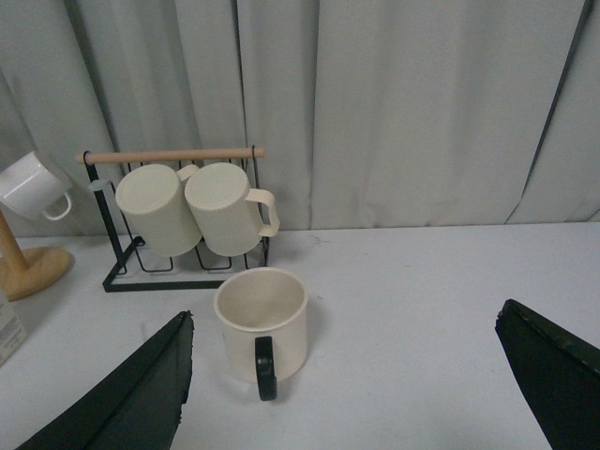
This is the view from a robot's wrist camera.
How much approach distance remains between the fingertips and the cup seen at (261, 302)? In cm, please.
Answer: 26.4
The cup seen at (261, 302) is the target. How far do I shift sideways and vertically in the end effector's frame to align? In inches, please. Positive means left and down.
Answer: +2.2, +8.9
